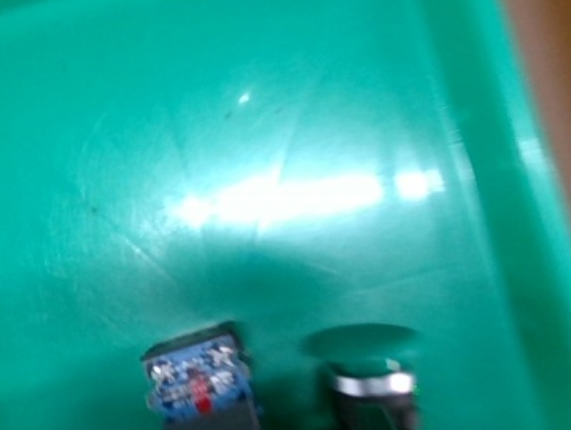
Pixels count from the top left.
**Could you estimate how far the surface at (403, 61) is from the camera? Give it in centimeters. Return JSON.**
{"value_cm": 24.9}

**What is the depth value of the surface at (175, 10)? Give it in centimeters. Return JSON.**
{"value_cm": 24.7}

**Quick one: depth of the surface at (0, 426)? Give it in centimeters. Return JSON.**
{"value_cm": 23.6}

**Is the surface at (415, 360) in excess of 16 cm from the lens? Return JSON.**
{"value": true}

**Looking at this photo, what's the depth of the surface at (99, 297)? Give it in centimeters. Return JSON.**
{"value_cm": 24.1}

